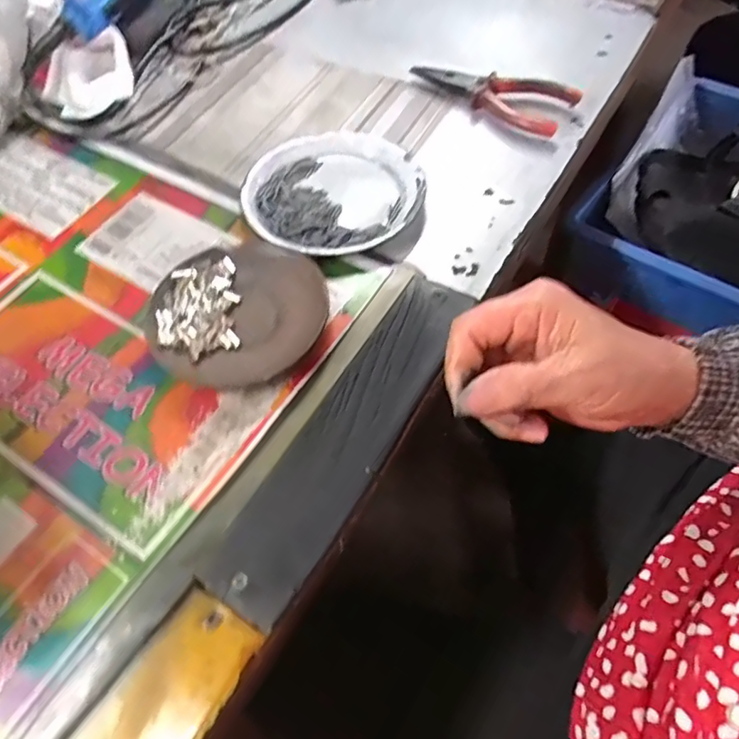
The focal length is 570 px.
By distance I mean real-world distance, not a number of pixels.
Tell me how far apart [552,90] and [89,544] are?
47.7 centimetres

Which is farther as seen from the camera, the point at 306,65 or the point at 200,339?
the point at 306,65

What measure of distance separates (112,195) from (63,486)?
24.8 centimetres

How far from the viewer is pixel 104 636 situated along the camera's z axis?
0.276 m

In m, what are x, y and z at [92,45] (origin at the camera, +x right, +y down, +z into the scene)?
(-0.258, -0.302, 0.532)

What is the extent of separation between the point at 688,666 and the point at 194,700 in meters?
0.241

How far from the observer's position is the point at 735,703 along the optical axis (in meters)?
0.248

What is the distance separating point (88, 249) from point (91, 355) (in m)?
0.100

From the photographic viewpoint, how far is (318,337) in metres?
0.361

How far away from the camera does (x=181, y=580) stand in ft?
0.948

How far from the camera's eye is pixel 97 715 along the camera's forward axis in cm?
26.0

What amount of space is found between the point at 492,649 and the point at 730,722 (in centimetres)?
45.0

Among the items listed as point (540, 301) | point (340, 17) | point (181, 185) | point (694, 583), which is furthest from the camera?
point (340, 17)

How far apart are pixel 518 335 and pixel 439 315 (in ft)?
0.303

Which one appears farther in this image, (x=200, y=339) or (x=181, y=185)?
(x=181, y=185)

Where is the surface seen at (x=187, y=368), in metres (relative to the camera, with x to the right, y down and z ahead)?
(-0.113, -0.001, 0.353)

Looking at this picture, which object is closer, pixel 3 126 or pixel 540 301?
pixel 540 301

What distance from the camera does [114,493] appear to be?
320mm

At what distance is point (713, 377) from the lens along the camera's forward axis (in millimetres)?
281

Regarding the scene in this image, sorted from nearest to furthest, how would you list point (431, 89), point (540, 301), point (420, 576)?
point (540, 301)
point (431, 89)
point (420, 576)

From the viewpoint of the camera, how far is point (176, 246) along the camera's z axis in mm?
422

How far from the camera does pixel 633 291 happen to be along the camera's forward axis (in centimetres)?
55.4

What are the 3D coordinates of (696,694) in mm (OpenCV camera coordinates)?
(154, 153, 268)
